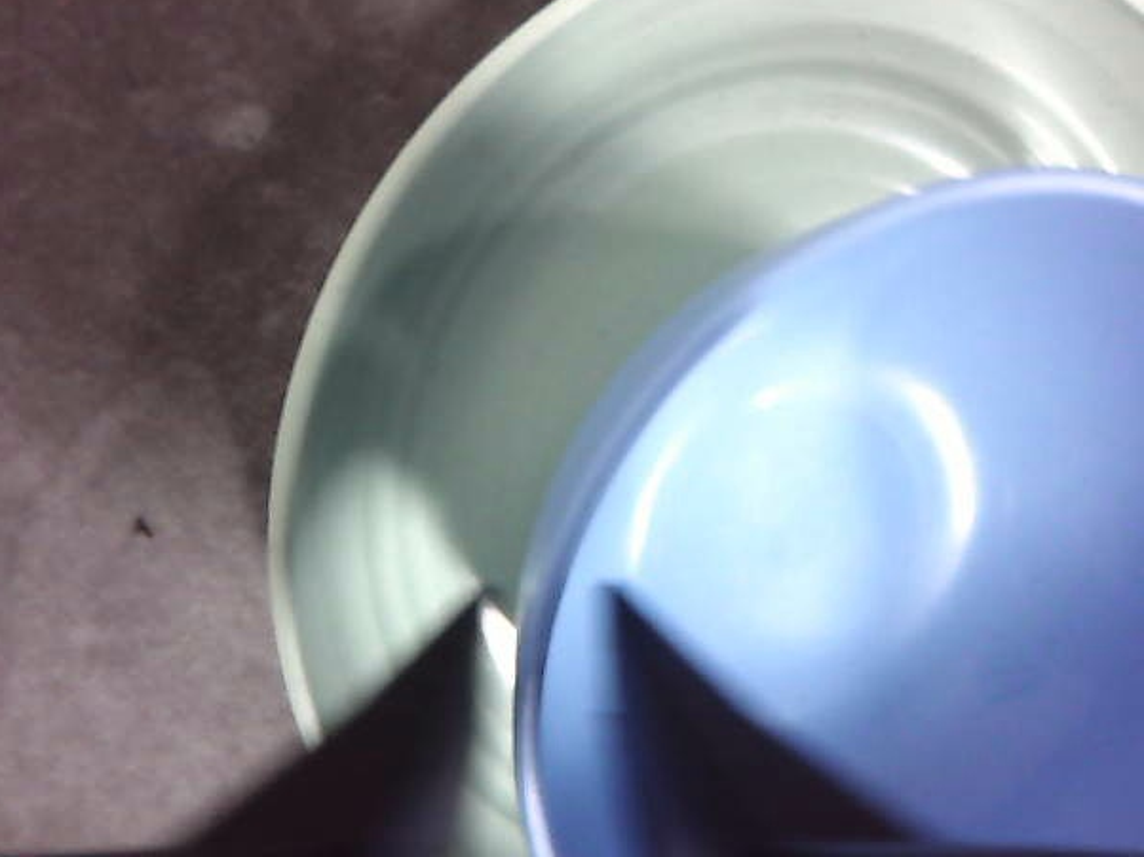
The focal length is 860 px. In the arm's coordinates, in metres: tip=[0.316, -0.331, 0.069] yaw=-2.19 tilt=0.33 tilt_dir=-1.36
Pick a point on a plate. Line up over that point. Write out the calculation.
Plate: at (496, 323)
Spot straight below the gripper: (511, 540)
Error right in the image ≈ -0.003 m
Error up in the image ≈ 0.040 m
Image right, in the arm's axes = (cos(yaw), sin(yaw)) = (cos(-2.19), sin(-2.19)) = (-0.580, -0.814)
Image up, in the arm's axes = (-sin(yaw), cos(yaw)) = (0.814, -0.580)
Move = error right × image right + error up × image up = -0.003 × (-0.580, -0.814) + 0.040 × (0.814, -0.580) = (0.034, -0.021) m
New position = tip + move = (0.316, -0.331) + (0.034, -0.021) = (0.350, -0.352) m
Length of the move = √(0.034² + (-0.021)²) = 0.040 m
Already lined up (within 0.02 m)? 0.040 ≥ 0.02, so no
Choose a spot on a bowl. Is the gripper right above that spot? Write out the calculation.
Bowl: at (878, 515)
Spot straight below the gripper: (511, 540)
Error right in the image ≈ 0.075 m
Error up in the image ≈ 0.000 m
Image right, in the arm's axes = (cos(yaw), sin(yaw)) = (cos(-2.19), sin(-2.19)) = (-0.580, -0.814)
Image up, in the arm's axes = (-sin(yaw), cos(yaw)) = (0.814, -0.580)
Move = error right × image right + error up × image up = 0.075 × (-0.580, -0.814) + 0.000 × (0.814, -0.580) = (-0.043, -0.061) m
New position = tip + move = (0.316, -0.331) + (-0.043, -0.061) = (0.273, -0.392) m
Length of the move = √((-0.043)² + (-0.061)²) = 0.075 m
Lined up (within 0.02 m)? 0.075 ≥ 0.02, so no
